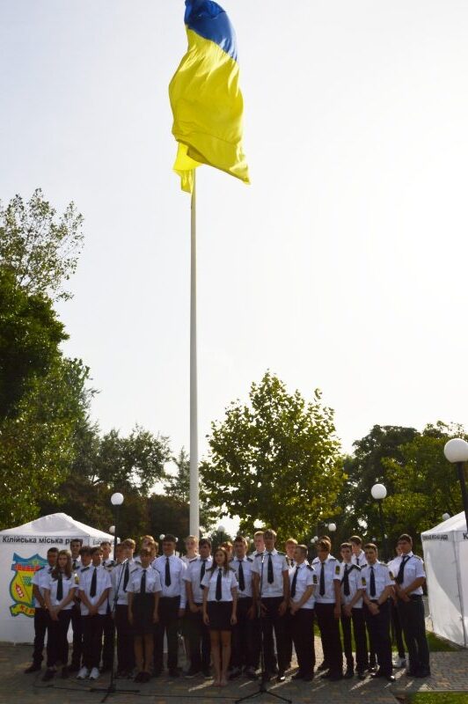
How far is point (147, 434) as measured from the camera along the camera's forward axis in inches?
2293

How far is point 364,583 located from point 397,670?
1.76m

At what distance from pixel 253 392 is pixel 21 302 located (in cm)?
1040

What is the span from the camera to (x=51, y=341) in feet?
63.5

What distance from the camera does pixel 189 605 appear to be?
392 inches

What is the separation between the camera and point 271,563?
9.84 metres

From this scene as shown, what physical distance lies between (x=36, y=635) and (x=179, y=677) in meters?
2.67

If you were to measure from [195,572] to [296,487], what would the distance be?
1392cm

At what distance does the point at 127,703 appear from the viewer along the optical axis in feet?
26.9

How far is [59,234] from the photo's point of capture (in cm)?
2473

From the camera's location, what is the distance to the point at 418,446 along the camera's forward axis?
41344 millimetres

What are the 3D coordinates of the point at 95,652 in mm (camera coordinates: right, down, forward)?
(-2273, 4928, 10000)

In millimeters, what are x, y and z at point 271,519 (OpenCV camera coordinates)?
(1436, 6438, 23422)

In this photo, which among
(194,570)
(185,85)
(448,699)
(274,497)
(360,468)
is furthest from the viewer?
(360,468)

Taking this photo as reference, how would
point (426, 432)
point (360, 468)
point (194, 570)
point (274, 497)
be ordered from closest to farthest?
1. point (194, 570)
2. point (274, 497)
3. point (426, 432)
4. point (360, 468)

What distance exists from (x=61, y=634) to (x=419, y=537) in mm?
40406

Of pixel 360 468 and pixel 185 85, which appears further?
pixel 360 468

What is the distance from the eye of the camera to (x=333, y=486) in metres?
24.5

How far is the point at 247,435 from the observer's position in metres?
24.2

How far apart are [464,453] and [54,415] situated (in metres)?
30.5

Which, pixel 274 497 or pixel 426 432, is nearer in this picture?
pixel 274 497

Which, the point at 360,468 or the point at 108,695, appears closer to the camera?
the point at 108,695

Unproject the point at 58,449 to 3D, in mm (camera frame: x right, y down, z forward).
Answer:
(-7912, 4382, 27484)
